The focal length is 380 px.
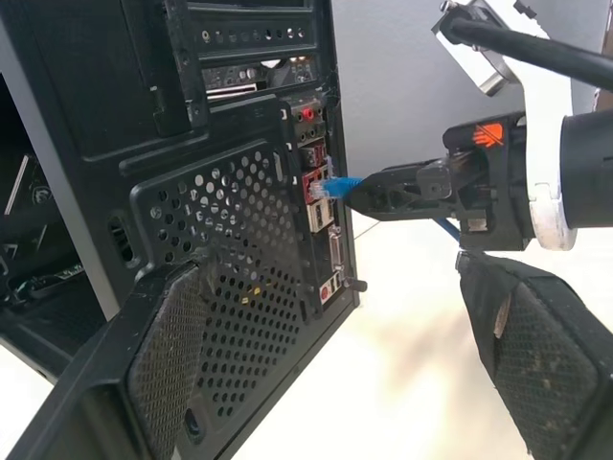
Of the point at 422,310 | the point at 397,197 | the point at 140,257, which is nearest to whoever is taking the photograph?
the point at 140,257

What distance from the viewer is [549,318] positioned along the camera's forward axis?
0.211ft

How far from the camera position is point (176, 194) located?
0.175 metres

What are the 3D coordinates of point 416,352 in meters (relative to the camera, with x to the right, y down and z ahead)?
(0.078, 0.087, 0.271)

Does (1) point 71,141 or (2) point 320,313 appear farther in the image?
(2) point 320,313

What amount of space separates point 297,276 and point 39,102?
0.562 feet

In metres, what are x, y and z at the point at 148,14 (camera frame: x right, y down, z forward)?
(-0.065, -0.090, 0.154)

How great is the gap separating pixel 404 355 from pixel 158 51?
241mm

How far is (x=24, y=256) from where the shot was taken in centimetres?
38.2

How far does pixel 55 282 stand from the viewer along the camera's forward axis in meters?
0.396

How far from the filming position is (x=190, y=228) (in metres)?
0.185

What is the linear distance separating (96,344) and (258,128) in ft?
0.554

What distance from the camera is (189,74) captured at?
172 millimetres

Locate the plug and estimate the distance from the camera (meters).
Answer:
(336, 187), 0.245 meters

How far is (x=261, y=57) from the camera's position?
21.5 cm

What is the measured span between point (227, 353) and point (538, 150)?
18.1cm

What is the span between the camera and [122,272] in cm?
15.9

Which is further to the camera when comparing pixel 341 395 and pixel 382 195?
pixel 341 395
